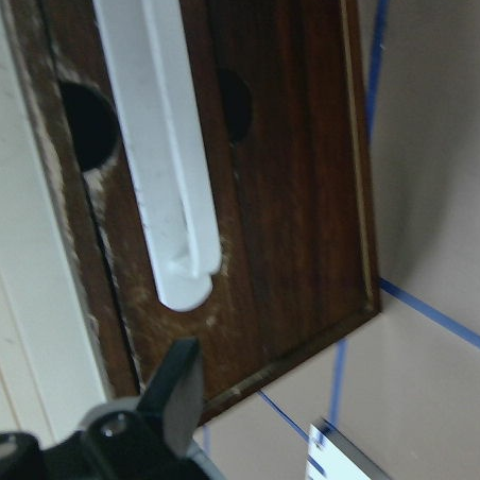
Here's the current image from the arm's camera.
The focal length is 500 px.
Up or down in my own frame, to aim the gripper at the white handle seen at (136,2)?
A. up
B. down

A

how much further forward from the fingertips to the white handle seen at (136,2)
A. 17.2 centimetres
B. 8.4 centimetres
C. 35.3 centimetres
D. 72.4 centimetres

B

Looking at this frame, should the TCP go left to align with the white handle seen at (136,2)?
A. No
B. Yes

B

